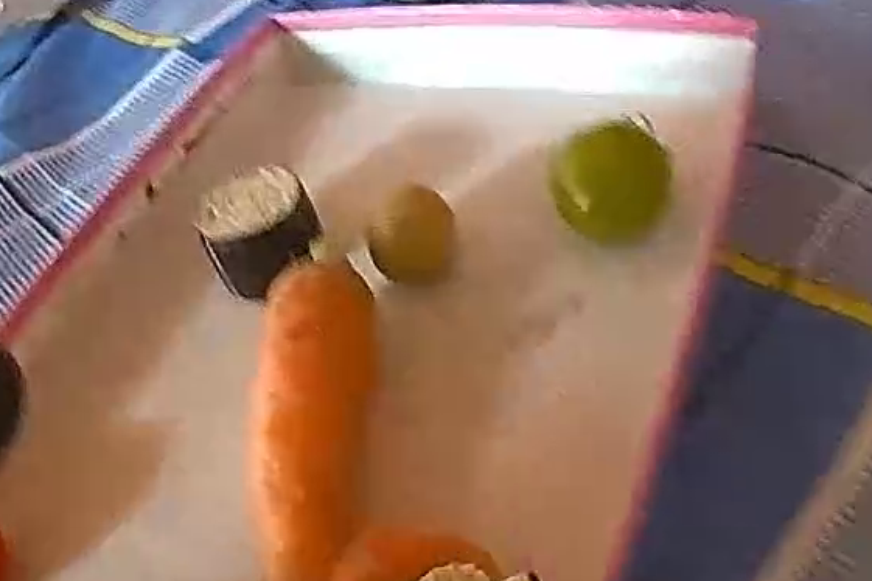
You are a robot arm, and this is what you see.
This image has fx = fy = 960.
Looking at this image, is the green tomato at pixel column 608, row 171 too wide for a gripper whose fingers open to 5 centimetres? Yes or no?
no
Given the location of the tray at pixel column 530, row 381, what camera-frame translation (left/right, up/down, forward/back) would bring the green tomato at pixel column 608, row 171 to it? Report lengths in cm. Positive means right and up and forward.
-2.2, -5.5, -0.7
